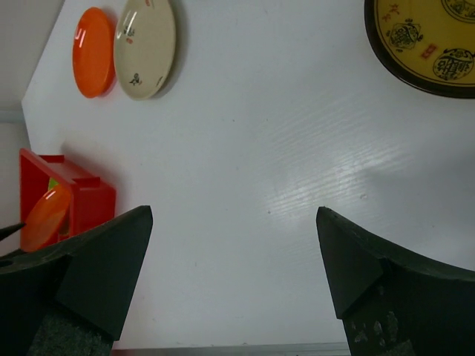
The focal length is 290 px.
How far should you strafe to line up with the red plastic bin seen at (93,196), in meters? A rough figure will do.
left by 0.25 meters

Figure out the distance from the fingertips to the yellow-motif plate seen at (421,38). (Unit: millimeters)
186 millimeters

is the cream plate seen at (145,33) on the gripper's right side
no

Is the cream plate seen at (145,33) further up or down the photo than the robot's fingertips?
up

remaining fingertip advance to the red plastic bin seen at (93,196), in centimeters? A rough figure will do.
20 centimeters

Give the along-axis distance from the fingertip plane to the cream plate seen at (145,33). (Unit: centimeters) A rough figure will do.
34 centimeters

